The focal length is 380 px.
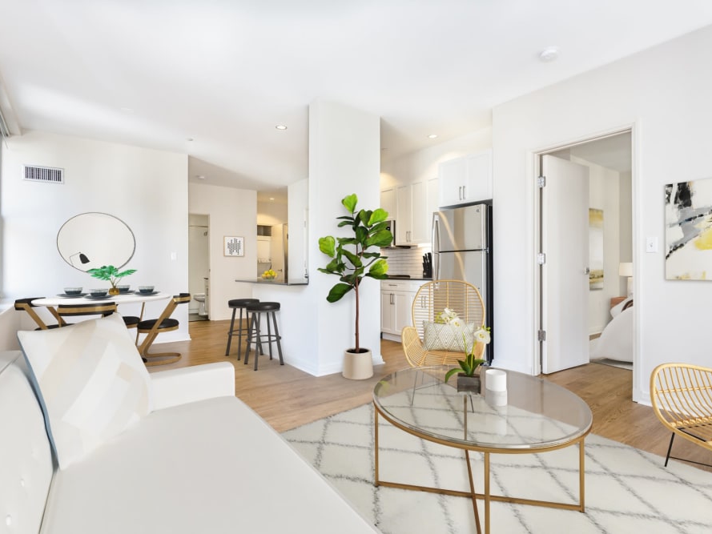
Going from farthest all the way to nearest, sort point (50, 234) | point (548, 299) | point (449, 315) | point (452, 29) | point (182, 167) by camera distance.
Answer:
point (182, 167) → point (50, 234) → point (548, 299) → point (452, 29) → point (449, 315)

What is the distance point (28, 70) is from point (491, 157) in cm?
435

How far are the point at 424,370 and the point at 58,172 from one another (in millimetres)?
5228

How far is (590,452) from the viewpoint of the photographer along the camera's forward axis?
2.08 meters

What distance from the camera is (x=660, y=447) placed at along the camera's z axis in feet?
6.98

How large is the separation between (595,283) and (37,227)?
24.7 feet

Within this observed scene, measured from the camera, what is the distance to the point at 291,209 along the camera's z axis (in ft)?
26.6

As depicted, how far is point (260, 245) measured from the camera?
32.4 ft

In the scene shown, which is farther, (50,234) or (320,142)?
(50,234)

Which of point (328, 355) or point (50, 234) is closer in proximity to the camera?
point (328, 355)

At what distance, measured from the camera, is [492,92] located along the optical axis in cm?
358

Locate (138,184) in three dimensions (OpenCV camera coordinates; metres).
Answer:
(-3.04, -1.15, 5.40)

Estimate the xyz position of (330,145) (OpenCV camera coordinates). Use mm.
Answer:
(-252, -1219, 3799)

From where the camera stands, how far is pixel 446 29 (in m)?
2.64

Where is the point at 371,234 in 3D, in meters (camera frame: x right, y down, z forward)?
(0.15, -0.32, 3.73)

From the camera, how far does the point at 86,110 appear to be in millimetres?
4120

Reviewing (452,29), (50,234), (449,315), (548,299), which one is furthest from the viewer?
(50,234)

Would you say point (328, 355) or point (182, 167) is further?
point (182, 167)

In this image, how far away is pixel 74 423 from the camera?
3.85 feet

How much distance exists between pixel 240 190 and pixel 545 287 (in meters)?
6.43

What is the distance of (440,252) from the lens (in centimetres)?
441

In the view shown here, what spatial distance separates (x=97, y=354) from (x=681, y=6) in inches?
145

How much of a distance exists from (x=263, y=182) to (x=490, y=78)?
5.14m
